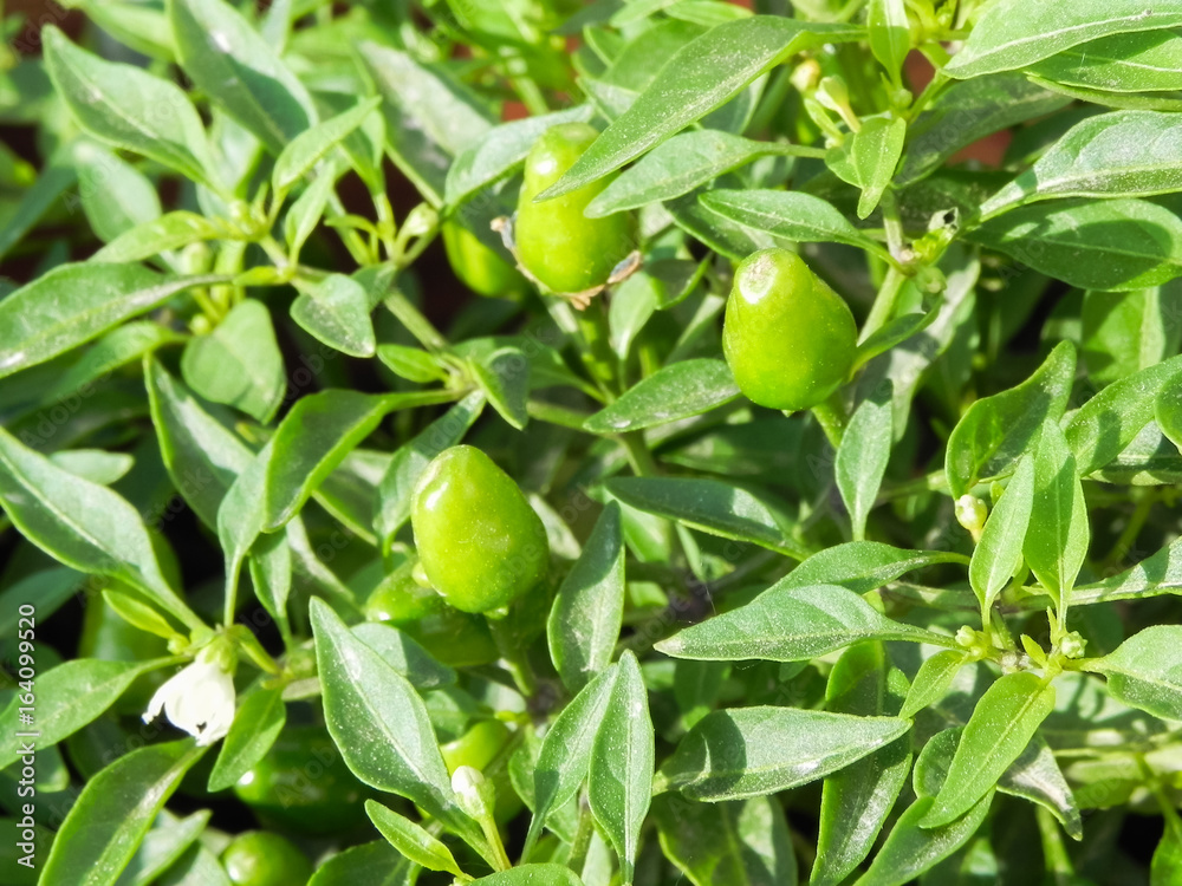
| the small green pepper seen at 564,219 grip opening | 0.7 inches. |
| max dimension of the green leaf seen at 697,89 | 2.0 inches. |
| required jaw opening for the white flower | 0.5 inches. |
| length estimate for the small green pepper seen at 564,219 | 1.0 inches. |
